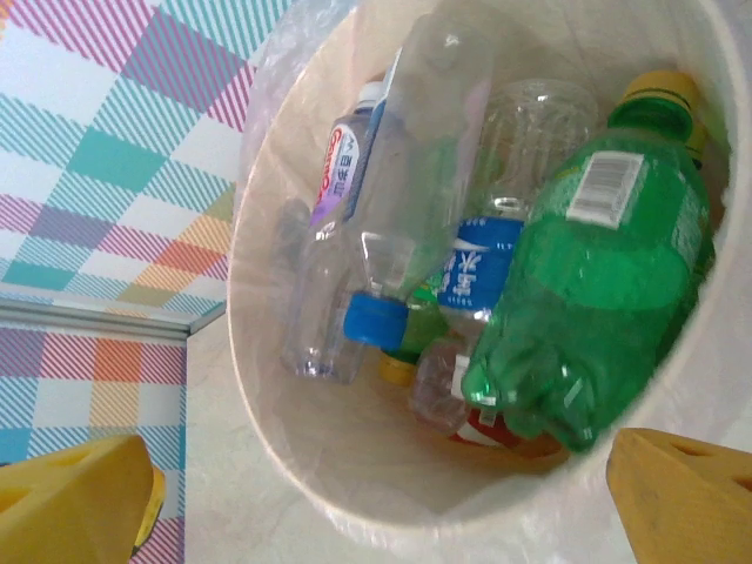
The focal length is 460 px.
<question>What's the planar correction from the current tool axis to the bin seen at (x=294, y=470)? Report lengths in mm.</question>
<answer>37 mm to the left and 100 mm down</answer>
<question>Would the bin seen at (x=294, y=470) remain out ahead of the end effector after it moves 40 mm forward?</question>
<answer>yes</answer>
